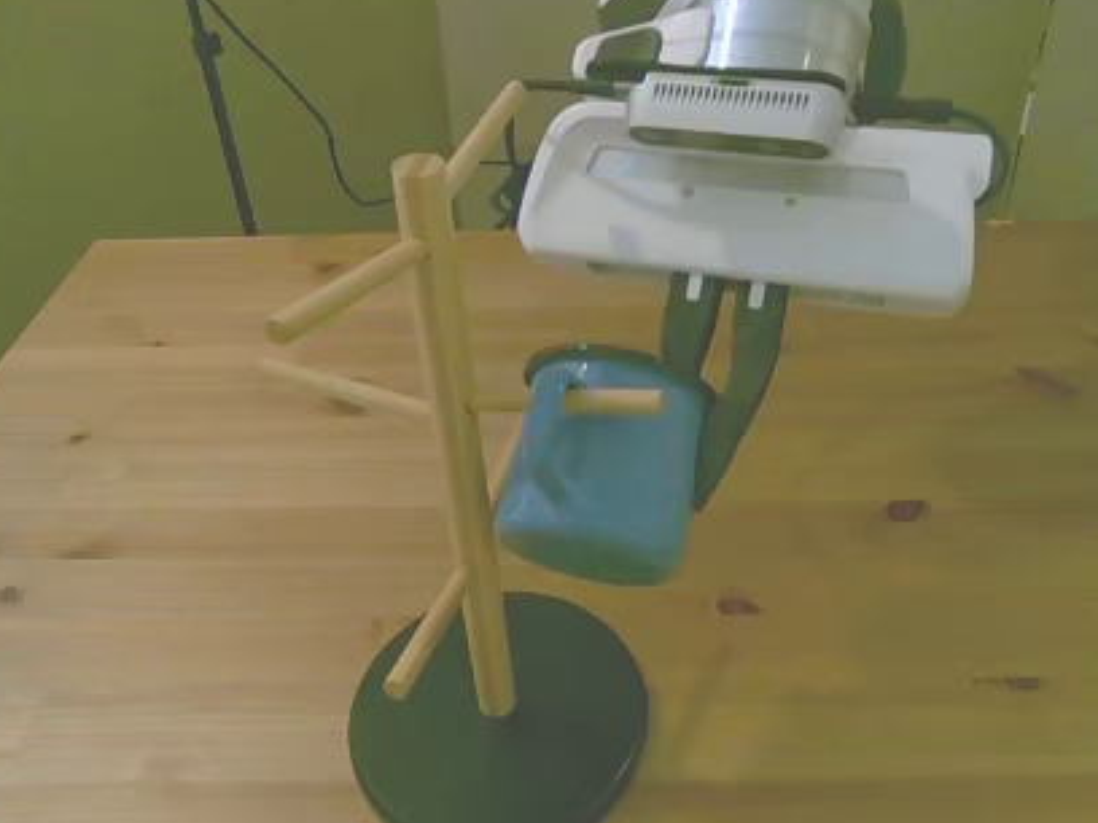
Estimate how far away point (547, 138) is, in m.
0.487
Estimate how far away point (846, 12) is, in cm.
46.2
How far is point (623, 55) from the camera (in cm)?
47.8
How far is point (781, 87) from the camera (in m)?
0.455
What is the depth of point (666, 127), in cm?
47.7
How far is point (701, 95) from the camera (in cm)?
47.6
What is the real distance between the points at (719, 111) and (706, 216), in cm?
4.6
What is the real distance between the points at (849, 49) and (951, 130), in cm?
5.7
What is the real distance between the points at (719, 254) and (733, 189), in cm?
3.0
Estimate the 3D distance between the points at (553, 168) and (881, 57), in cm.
21.1
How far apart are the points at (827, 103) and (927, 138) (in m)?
0.045
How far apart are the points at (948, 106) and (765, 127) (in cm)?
8.1
